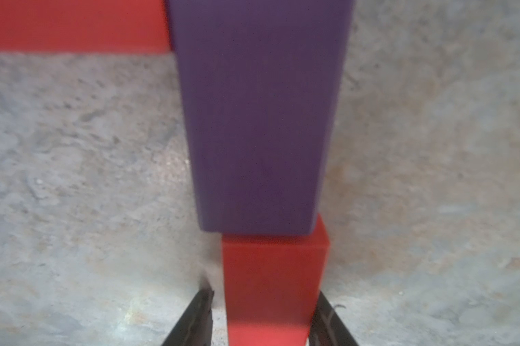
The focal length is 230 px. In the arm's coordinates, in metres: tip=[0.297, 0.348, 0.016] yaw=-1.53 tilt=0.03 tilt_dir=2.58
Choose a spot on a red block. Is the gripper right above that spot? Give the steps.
Red block: pixel (275, 335)
Going straight down, the gripper lands at: (260, 297)
Error right in the picture ≈ 0.006 m
Error up in the picture ≈ -0.001 m
Picture right, in the arm's axes = (cos(yaw), sin(yaw)) = (cos(-1.53), sin(-1.53)) = (0.041, -0.999)
Picture up, in the arm's axes = (-sin(yaw), cos(yaw)) = (0.999, 0.041)
Move = error right × picture right + error up × picture up = 0.006 × (0.041, -0.999) + (-0.001) × (0.999, 0.041) = (-0.001, -0.006) m
Goal = tip + move = (0.297, 0.348) + (-0.001, -0.006) = (0.296, 0.342) m
Length of the move = √((-0.001)² + (-0.006)²) = 0.006 m
Lined up (within 0.02 m)? 0.006 < 0.02, so yes
